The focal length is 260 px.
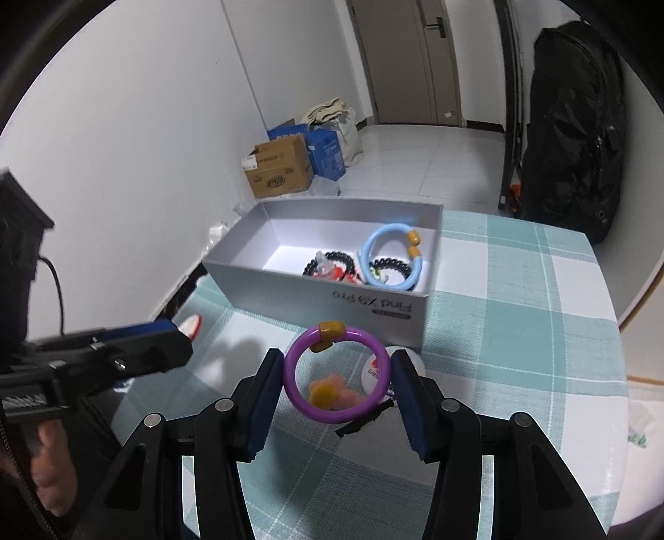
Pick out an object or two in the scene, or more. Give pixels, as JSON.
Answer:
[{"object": "purple ring bracelet", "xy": [337, 370]}]

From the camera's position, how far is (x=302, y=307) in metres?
0.181

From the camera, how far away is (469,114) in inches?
64.76

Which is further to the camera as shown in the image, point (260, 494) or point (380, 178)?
point (380, 178)

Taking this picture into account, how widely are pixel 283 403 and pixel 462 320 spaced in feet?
0.475

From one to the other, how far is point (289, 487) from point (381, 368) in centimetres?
10.1

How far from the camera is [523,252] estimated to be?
20.7cm

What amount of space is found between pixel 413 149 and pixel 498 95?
1.081m

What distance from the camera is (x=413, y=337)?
0.156 m

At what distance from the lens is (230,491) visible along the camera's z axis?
0.140ft

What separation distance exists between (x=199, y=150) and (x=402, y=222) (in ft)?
3.360

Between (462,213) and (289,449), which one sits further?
(462,213)

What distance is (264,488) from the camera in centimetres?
12.2

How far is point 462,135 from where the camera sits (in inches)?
63.84

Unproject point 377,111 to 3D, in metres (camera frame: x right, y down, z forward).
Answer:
(0.368, -1.701, 2.018)

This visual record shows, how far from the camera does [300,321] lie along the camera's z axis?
20.0 cm

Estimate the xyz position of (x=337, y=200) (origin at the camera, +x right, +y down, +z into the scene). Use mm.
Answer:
(-1, -78, 218)

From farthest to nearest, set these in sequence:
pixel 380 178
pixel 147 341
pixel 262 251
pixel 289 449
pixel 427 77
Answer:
pixel 427 77 → pixel 380 178 → pixel 262 251 → pixel 289 449 → pixel 147 341
